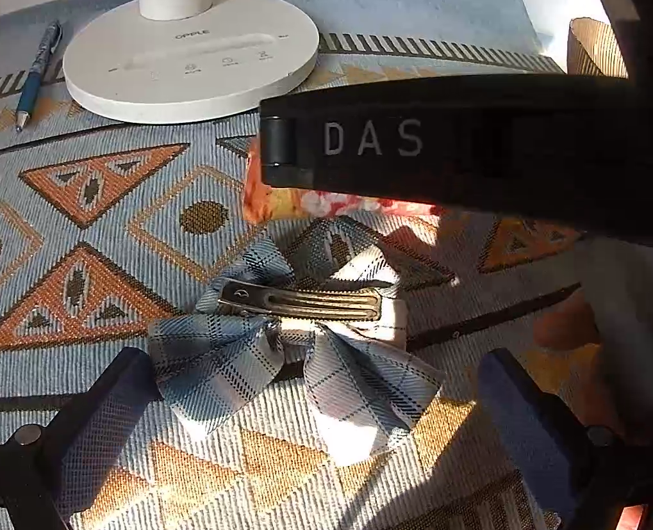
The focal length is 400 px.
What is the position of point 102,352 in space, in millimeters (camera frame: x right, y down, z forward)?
(-74, 30, 113)

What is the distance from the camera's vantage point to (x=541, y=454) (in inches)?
2.80

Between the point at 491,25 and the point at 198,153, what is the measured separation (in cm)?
30.6

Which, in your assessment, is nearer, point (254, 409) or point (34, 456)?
point (34, 456)

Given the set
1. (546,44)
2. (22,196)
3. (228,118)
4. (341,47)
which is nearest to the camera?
(22,196)

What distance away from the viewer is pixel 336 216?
0.158 metres

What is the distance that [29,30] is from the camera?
20.0 cm

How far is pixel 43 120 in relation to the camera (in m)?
0.161

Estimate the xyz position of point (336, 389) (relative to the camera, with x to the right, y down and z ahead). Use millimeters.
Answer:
(3, 37, 112)

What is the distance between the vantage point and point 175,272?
5.25 inches

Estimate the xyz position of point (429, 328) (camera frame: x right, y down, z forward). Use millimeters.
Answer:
(37, 23, 139)

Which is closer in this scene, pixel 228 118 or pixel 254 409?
pixel 254 409

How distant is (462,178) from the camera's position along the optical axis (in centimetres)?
5.5

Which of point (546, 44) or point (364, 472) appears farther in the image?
point (546, 44)

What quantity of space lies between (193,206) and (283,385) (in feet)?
0.257

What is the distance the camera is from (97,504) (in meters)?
0.088

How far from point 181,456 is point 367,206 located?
0.118m

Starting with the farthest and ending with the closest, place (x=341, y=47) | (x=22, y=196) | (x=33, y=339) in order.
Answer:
(x=341, y=47)
(x=22, y=196)
(x=33, y=339)

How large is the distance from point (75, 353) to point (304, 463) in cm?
8.2

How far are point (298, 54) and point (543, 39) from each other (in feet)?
1.058

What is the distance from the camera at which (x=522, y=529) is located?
0.335 ft

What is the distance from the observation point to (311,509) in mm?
101

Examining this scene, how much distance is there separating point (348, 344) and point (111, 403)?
0.225 feet
